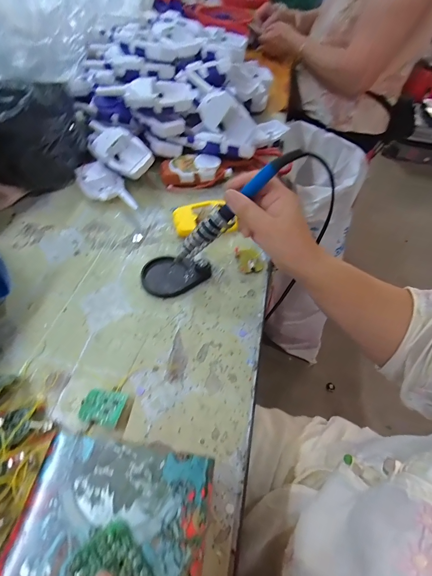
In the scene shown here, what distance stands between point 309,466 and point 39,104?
24.28 inches

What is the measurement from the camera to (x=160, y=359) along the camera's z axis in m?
0.35

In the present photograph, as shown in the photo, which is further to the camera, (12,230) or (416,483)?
(12,230)

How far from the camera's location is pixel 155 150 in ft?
1.76

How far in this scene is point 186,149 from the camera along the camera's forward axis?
22.21 inches

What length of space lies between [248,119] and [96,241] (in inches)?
13.97

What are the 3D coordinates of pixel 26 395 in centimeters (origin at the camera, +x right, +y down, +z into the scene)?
(-19.9, 11.3, 32.0)

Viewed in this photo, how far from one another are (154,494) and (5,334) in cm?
26.6

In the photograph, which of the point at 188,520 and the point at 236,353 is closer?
the point at 188,520

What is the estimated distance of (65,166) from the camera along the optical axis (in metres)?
0.51

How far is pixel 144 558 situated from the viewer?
0.592 feet

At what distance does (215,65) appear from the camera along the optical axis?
21.65 inches

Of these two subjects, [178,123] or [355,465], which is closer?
[355,465]

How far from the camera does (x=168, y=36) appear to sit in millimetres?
583

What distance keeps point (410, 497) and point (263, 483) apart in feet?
0.73

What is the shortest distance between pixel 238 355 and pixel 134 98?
0.44m

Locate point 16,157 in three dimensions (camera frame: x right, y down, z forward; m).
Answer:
(-0.299, -0.196, 0.456)

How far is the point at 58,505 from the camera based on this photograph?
0.19 metres

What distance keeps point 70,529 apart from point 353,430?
388 millimetres

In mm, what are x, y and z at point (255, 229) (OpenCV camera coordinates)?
(41, -60, 312)

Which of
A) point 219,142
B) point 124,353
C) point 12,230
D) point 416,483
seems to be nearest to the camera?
point 416,483

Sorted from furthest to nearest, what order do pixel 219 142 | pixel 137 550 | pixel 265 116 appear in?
pixel 265 116
pixel 219 142
pixel 137 550

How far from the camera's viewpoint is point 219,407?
0.32 m
